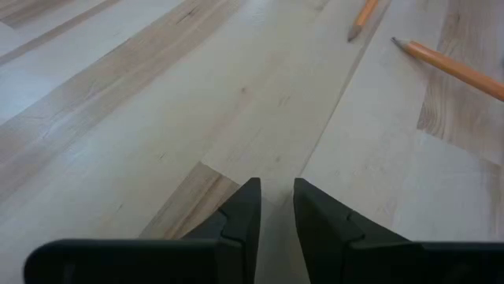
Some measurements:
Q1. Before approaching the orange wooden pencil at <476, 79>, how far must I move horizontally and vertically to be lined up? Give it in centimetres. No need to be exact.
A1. In the plane normal to the approach direction, the tool must move to align with the orange wooden pencil at <476, 79> by 12 cm right and 4 cm up.

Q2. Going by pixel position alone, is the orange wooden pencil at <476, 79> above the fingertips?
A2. Yes.

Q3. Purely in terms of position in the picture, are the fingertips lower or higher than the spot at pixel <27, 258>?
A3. The fingertips are higher in the picture.

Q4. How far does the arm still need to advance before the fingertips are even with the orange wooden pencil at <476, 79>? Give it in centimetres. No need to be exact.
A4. In the gripper's forward direction, the gap from the tips to the orange wooden pencil at <476, 79> measures 5 cm.

